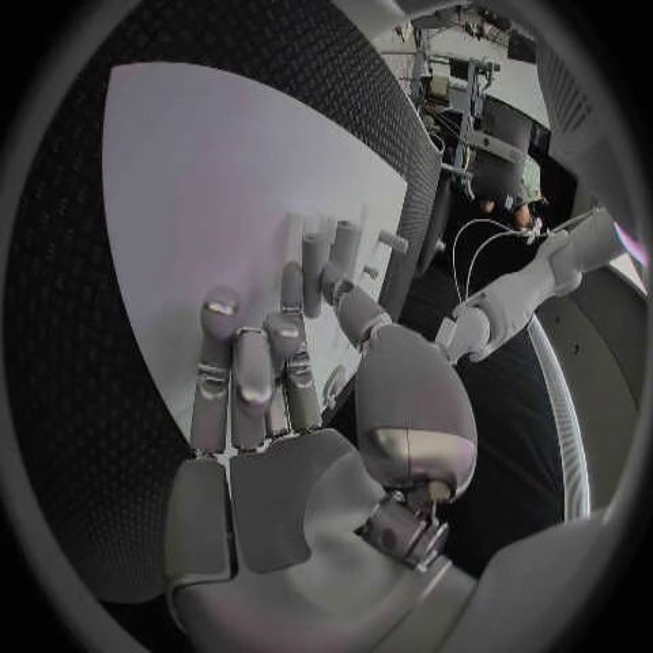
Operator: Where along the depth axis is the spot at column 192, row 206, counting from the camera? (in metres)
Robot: 0.074 metres
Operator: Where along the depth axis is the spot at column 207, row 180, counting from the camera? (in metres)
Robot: 0.074 metres
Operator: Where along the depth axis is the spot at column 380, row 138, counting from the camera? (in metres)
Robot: 0.171 metres
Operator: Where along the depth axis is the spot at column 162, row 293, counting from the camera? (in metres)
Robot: 0.077 metres
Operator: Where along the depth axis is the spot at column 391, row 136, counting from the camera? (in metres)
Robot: 0.186 metres
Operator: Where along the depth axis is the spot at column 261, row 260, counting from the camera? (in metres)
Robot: 0.124 metres
